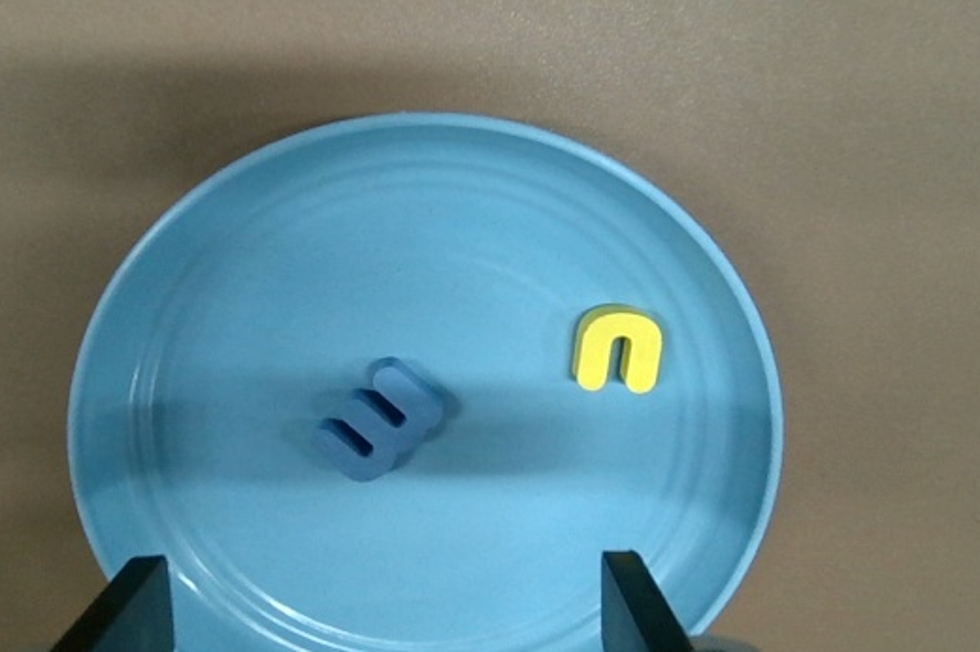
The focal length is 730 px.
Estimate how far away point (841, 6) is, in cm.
19.1
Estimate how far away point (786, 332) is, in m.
0.217
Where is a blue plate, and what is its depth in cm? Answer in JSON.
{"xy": [413, 605], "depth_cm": 23.7}
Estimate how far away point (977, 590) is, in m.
0.245
